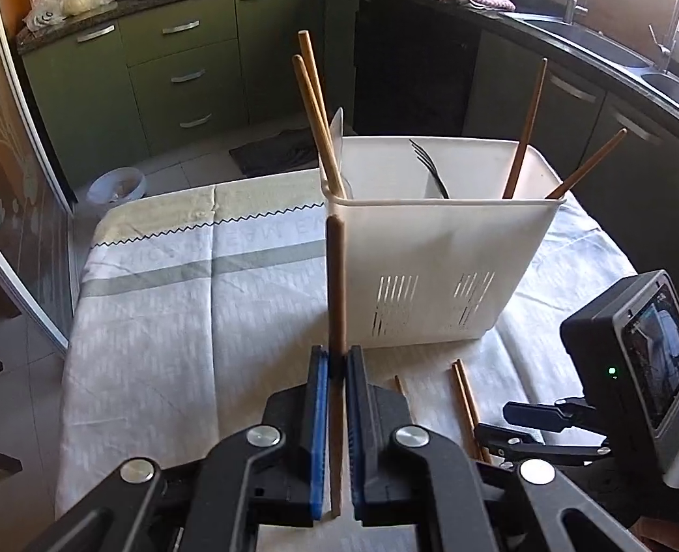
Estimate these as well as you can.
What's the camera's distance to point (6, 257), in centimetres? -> 69.7 centimetres.
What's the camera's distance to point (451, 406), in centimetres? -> 28.9 centimetres.
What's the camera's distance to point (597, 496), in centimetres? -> 13.4 centimetres.
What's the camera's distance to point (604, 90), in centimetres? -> 67.3 centimetres.
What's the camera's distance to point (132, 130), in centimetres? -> 145.3 centimetres.
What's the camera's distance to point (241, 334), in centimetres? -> 32.7 centimetres.
